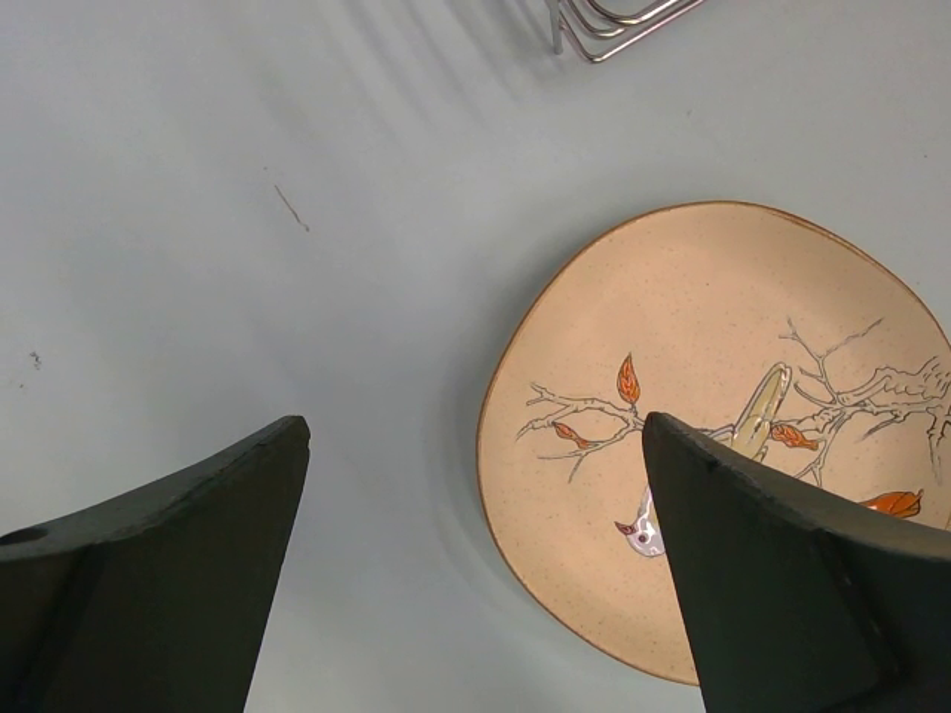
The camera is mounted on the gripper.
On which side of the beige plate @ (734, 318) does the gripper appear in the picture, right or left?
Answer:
left
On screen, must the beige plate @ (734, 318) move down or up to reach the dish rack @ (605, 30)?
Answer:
up
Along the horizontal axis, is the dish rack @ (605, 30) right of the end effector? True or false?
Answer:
true
